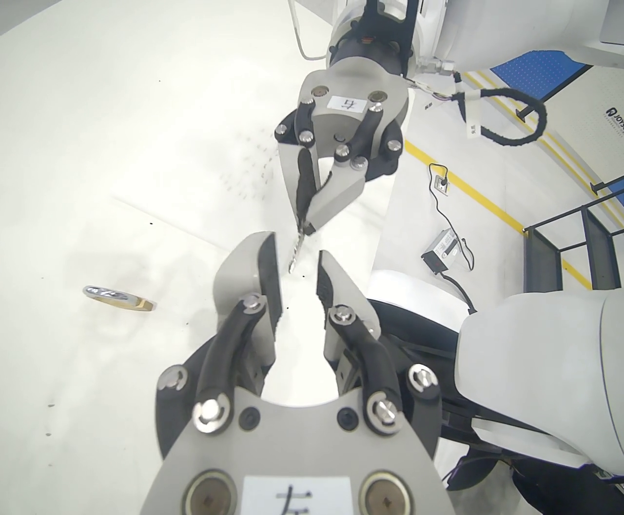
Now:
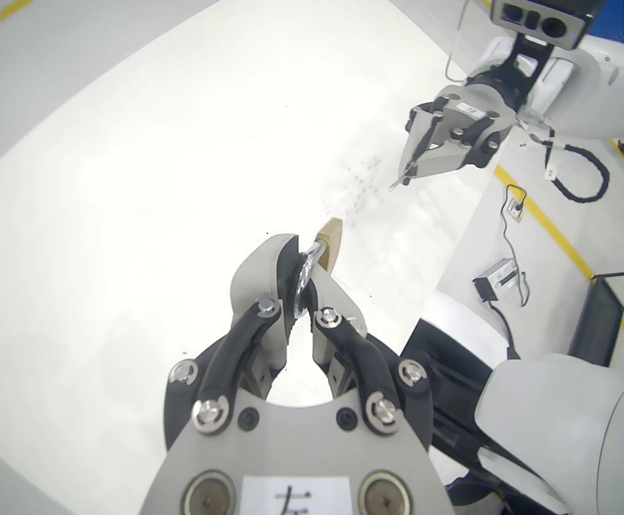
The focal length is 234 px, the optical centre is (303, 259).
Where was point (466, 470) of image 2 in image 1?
[466, 447]
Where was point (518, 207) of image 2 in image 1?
[444, 182]
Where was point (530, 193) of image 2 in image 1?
[450, 168]
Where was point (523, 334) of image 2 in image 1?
[479, 296]
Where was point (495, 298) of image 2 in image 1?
[445, 268]
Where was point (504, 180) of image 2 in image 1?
[423, 159]
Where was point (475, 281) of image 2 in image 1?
[423, 256]
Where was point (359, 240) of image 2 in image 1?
[274, 215]
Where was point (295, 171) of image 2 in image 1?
[177, 147]
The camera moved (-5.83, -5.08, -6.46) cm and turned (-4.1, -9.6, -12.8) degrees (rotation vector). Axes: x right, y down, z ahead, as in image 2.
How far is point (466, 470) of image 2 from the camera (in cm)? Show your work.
Match in image 1: (466, 447)
Lens distortion: too large to triangulate
Depth: about 69.5 cm
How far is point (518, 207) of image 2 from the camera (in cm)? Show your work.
Match in image 1: (444, 182)
Lens distortion: too large to triangulate
Depth: about 146.0 cm
